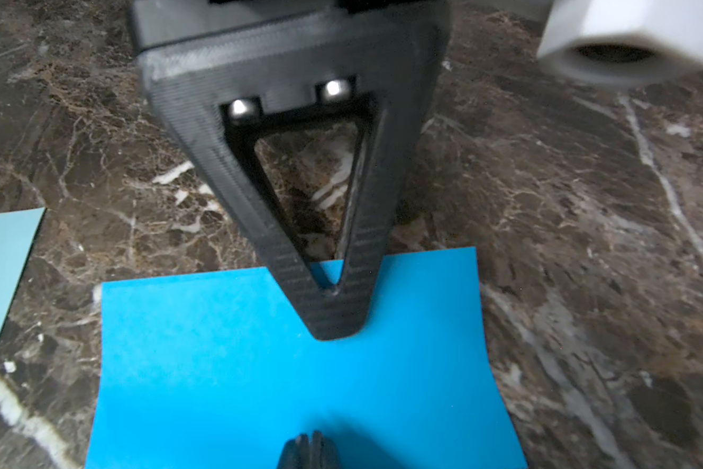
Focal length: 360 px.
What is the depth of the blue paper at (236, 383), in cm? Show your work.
Physical span ≈ 11.5 cm
Endpoints: (99, 397), (487, 358)
Span in pixels = √((487 - 99)² + (397 - 358)²) = 390 px
Depth = focal length × physical span / span in pixels = 360 × 11.5 / 390 = 10.6 cm
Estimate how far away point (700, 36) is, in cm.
6.7
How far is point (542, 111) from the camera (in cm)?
16.4
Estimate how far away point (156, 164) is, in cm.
16.5
